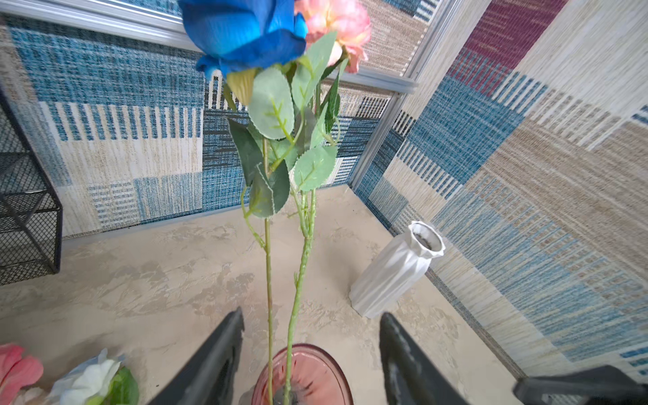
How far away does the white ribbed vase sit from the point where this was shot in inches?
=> ~16.6 inches
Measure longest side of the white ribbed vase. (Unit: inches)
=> ~9.7 inches
